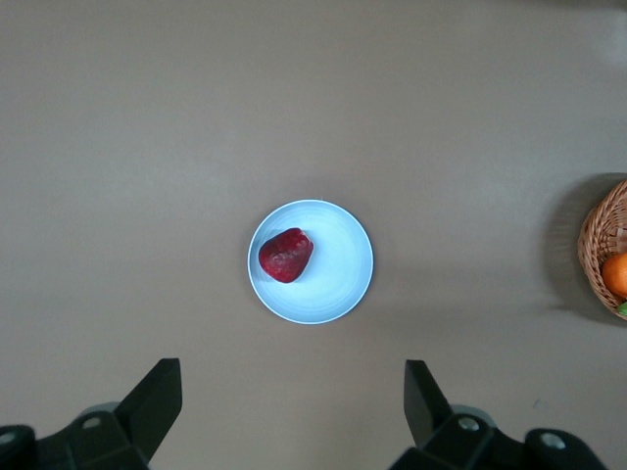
Can you tell me how I should move the hand, sideways, vertically and forward or back, to get to the dark red apple? A rough figure will do. 1 in to the left / 0 in up / 15 in forward
